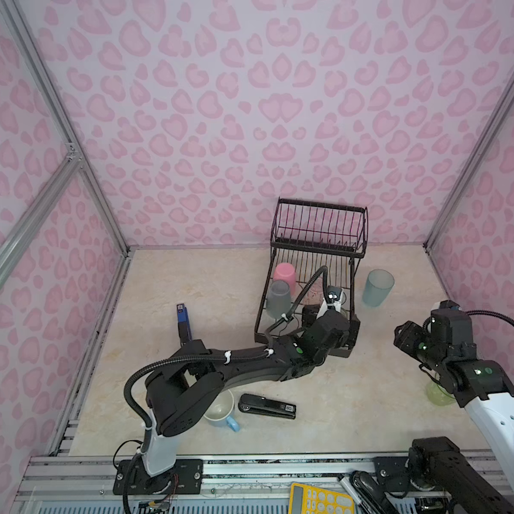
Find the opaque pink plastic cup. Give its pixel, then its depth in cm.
(285, 271), 98.9 cm
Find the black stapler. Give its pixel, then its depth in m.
(248, 402), 0.806 m
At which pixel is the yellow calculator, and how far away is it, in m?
(300, 494), 0.709 m
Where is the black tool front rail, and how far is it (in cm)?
(371, 494), 67.9 cm
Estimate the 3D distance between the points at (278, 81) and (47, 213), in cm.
67.5
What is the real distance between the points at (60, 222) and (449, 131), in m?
1.143
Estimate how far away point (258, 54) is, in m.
0.794
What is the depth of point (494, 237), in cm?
94.4
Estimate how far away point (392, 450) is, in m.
0.802
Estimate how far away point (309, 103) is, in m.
0.881
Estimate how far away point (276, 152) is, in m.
0.986
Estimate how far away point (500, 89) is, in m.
0.845
